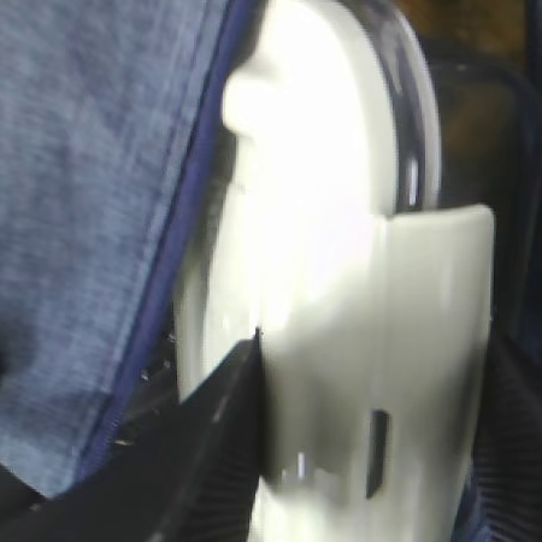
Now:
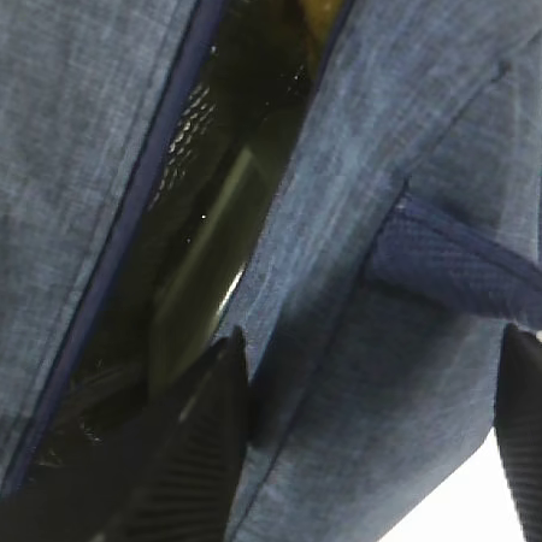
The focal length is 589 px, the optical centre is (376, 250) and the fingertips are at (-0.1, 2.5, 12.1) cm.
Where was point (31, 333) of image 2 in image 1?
[106, 293]
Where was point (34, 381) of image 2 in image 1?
[112, 351]
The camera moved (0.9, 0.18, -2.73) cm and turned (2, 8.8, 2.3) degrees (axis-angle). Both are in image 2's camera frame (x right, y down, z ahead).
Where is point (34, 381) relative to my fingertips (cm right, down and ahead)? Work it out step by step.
Match in image 1: (112, 351)
Lens distortion: small
Corrected for the turn = (112, 351) rotated by (-2, -8.8, -2.3) degrees = (-3, 396)
Parallax in x = -3 - 34 = -37 px
Pixels from centre = -3 - 376 = -379 px
Depth = (focal length * move right - pixels from centre * move ahead) / parallax = (589 * 0.9 - (-379) * (-2.73)) / (-37) = (530.1 - 1034.67) / (-37) = -504.57 / (-37) = 13.6 cm
Right of the camera = (x - centre x) * depth / focal length = (34 - 376) * 13.6 / 589 = -7.9 cm
Down from the camera = (y - centre y) * depth / focal length = (381 - 250) * 13.6 / 589 = 3.0 cm
Offset = (right, down, depth) - fingertips = (-7.9, 3.0, 13.6) - (-0.1, 2.5, 12.1) = (-7.8, 0.5, 1.5) cm
Would the fingertips close on that exact spot? no
